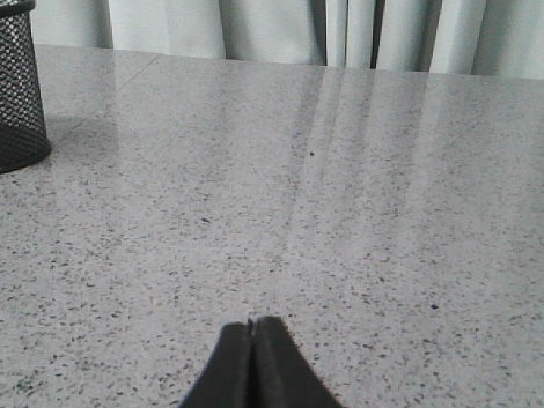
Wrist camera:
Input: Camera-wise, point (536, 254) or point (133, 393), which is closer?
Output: Point (133, 393).
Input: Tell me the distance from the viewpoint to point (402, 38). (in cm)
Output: 63.0 cm.
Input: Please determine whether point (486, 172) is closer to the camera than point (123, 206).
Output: No.
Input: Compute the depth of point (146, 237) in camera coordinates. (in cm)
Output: 29.2 cm.
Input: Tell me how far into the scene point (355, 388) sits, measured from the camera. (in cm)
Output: 20.8 cm.
